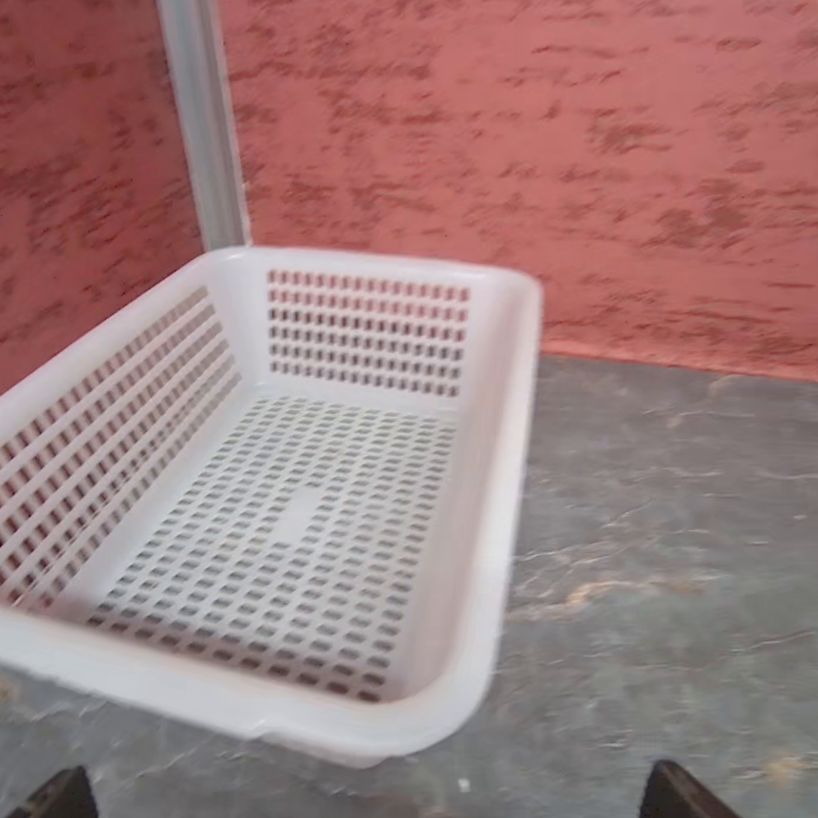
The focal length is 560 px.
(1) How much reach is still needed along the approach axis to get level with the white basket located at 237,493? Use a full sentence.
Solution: Ignoring sideways offset, the white basket located at 237,493 is ahead of the fingertips along the gripper's pointing direction by 10.9 inches.
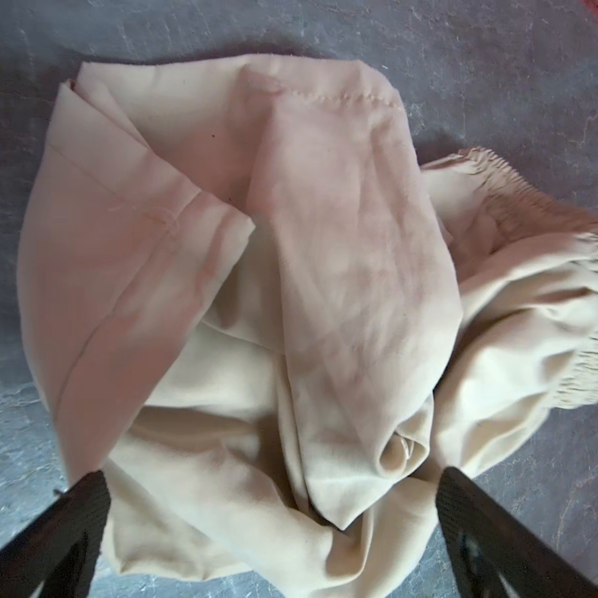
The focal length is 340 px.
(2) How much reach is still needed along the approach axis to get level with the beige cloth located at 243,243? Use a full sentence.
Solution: Ignoring sideways offset, the beige cloth located at 243,243 is ahead of the fingertips along the gripper's pointing direction by 2.4 inches.
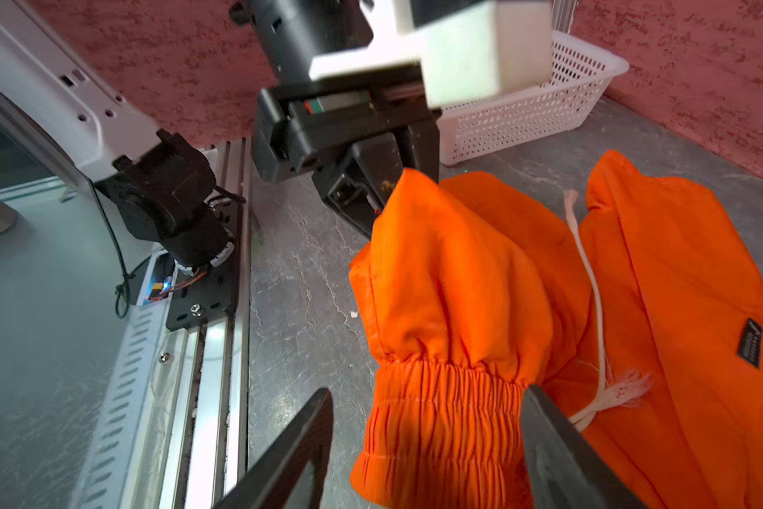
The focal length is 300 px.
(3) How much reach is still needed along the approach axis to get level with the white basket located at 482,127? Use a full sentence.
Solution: Ignoring sideways offset, the white basket located at 482,127 is ahead of the fingertips along the gripper's pointing direction by 15.9 inches.
